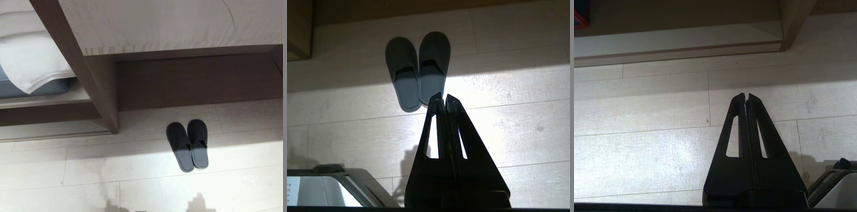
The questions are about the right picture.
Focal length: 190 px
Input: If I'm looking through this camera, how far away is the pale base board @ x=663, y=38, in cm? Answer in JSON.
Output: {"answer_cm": 64.5}
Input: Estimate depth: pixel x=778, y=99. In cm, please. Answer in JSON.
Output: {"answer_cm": 64.1}
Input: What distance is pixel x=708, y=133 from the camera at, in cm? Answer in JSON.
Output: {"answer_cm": 64.0}
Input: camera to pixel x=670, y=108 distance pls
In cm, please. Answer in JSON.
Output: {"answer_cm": 67.1}
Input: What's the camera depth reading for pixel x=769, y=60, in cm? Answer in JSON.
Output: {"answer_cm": 67.4}
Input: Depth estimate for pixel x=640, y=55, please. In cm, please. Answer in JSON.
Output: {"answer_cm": 66.1}
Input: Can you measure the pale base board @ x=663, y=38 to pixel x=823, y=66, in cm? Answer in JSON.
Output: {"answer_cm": 55.7}
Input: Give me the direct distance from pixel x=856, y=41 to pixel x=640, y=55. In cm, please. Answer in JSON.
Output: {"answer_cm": 76.1}
